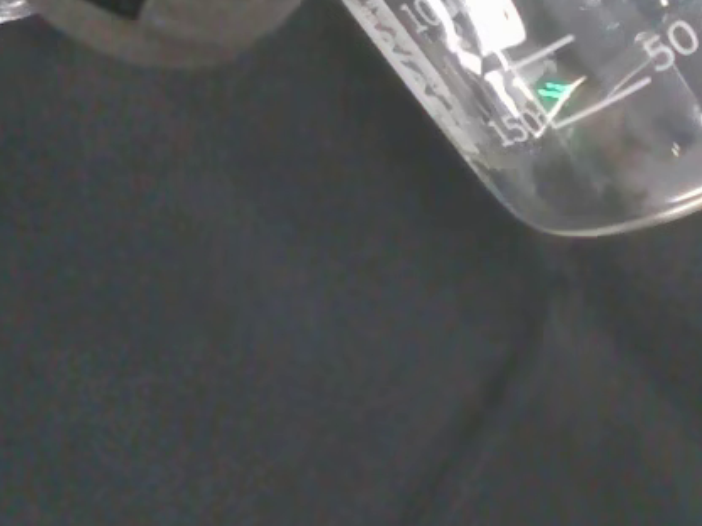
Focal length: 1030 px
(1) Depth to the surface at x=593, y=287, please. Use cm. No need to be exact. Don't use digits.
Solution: Thirty-six centimetres.
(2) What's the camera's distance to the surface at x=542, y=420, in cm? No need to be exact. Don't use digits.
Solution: Thirty-four centimetres.
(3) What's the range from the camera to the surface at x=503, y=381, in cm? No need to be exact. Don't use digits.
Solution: Thirty-three centimetres.
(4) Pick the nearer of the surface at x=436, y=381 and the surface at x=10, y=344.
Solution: The surface at x=10, y=344.
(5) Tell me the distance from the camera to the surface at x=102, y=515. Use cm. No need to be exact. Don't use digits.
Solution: Twenty-five centimetres.
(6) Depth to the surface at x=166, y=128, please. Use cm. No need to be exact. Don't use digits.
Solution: Twenty-six centimetres.
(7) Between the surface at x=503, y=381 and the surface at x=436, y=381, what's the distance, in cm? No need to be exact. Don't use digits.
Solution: Three centimetres.
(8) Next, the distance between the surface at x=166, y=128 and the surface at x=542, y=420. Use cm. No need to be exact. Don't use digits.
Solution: Sixteen centimetres.
